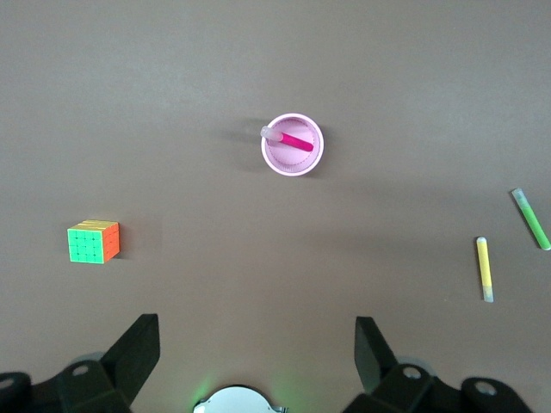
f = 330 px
gap between jaw tips and the pink marker at <269, 133>? A rough figure will do.
Around 349 mm, I'd say.
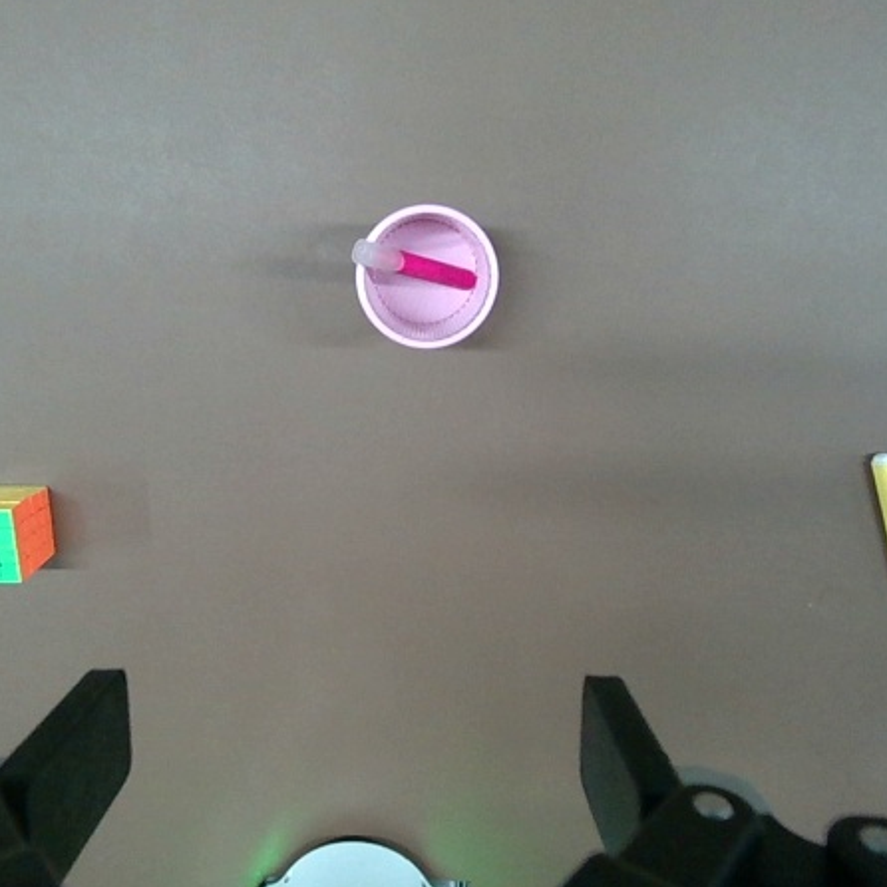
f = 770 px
gap between jaw tips and the pink marker at <378, 257>? A rough figure will do.
Around 357 mm, I'd say.
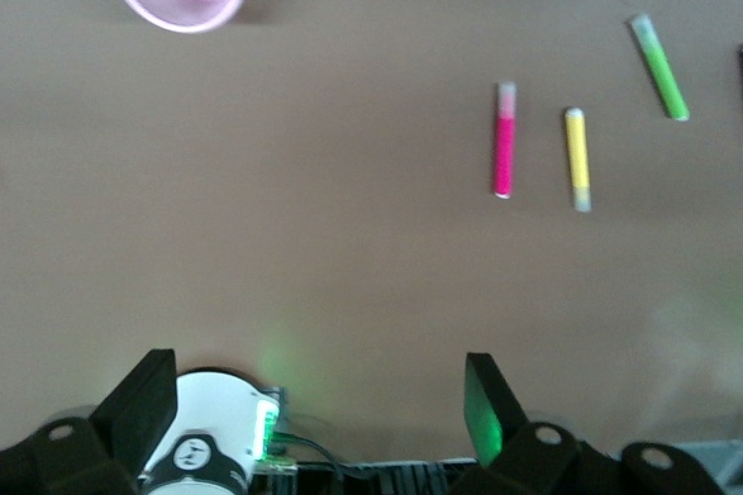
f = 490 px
gap between jaw tips and the pink marker at <506, 90>? A rough figure will do.
Around 405 mm, I'd say.
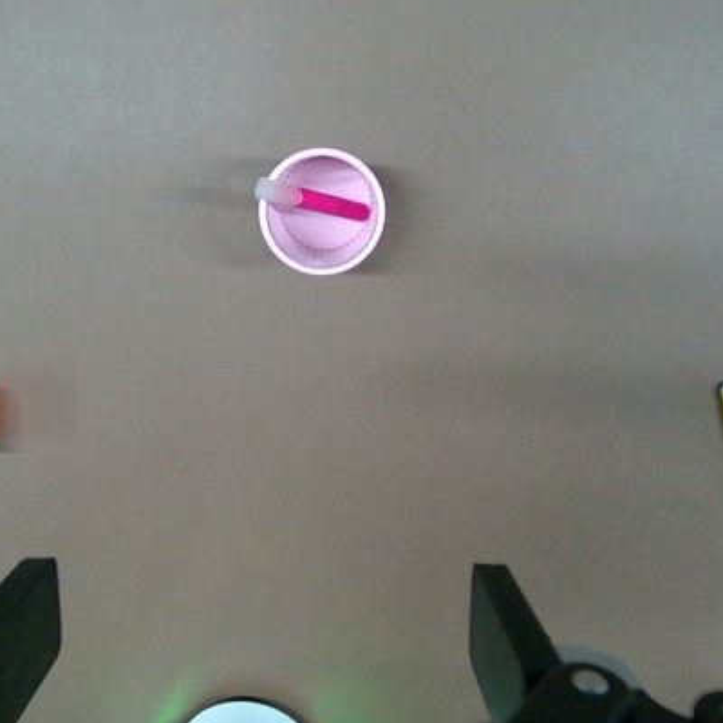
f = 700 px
gap between jaw tips and the pink marker at <290, 196>? A rough figure will do.
Around 374 mm, I'd say.
